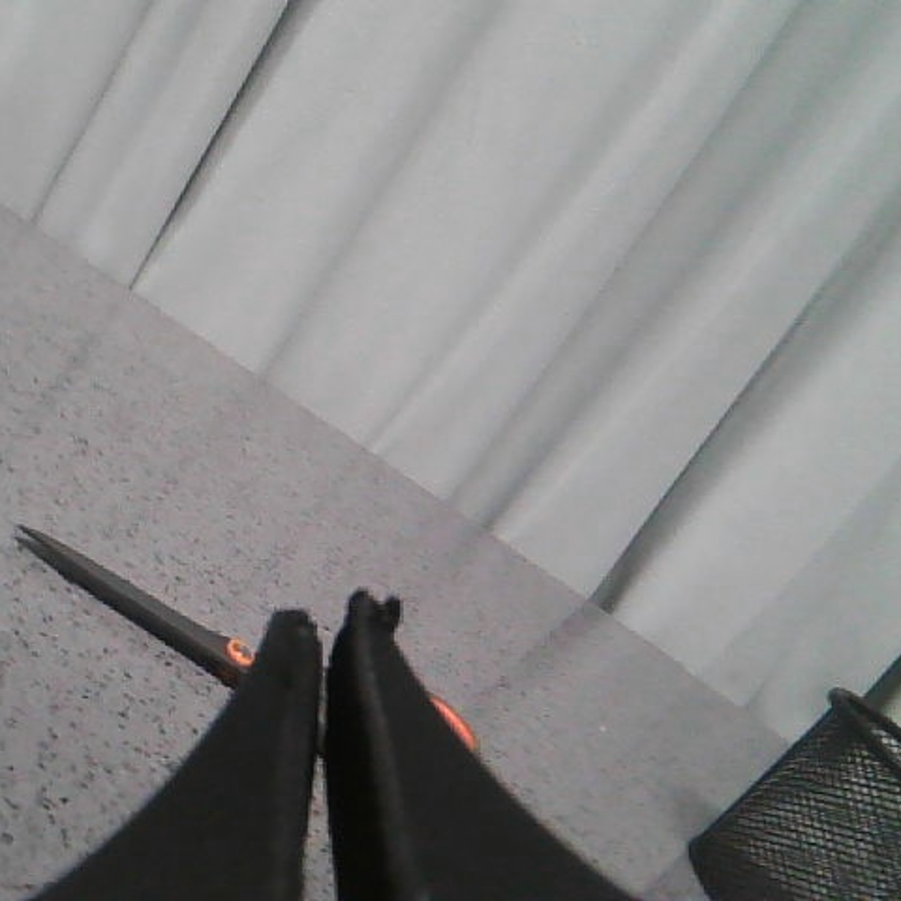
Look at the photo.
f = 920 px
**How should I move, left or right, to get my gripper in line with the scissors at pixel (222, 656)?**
left

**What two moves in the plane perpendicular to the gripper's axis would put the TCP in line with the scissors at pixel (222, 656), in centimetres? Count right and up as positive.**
-3.2, -10.7

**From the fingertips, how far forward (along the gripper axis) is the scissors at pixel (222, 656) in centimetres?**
15.6

